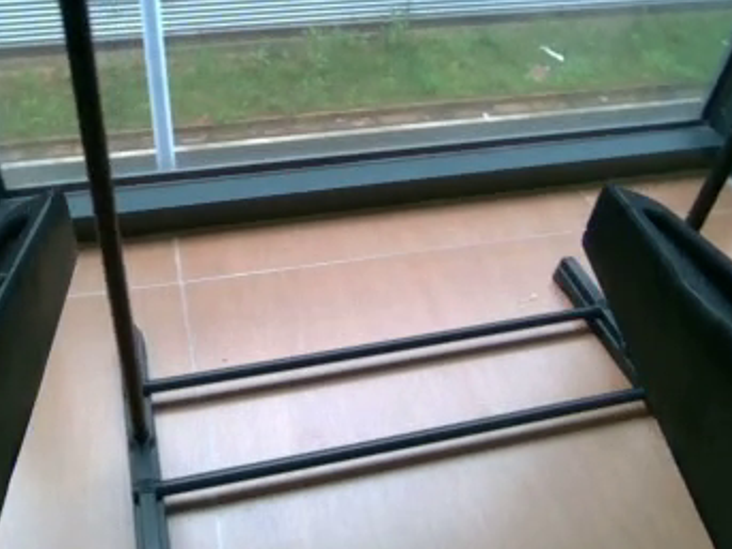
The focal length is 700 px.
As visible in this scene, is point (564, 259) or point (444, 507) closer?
point (444, 507)

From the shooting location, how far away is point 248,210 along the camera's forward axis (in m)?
1.010

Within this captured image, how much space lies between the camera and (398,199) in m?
1.084

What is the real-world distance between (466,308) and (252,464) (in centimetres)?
35.4

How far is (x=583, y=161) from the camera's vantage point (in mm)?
1165

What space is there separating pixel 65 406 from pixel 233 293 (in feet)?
0.827

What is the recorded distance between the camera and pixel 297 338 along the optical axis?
2.782 feet

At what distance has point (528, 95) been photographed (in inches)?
49.52

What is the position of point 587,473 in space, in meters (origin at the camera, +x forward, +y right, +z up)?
(0.766, 0.228, -0.206)

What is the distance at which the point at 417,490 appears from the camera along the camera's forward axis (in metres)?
0.723

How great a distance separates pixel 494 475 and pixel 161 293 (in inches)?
18.06

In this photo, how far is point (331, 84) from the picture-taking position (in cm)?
112.6

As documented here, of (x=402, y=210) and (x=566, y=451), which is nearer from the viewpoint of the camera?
(x=566, y=451)

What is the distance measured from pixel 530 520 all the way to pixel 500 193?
22.34 inches

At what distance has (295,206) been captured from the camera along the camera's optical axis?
103.2 cm

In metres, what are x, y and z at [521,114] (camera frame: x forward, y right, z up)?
(1.263, 0.272, 0.286)

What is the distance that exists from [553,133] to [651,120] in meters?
0.217

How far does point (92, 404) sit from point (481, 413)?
434 mm

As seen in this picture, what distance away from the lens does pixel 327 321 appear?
2.872 ft

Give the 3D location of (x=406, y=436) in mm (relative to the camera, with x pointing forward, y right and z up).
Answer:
(755, 40, -171)

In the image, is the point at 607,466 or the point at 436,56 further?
the point at 436,56
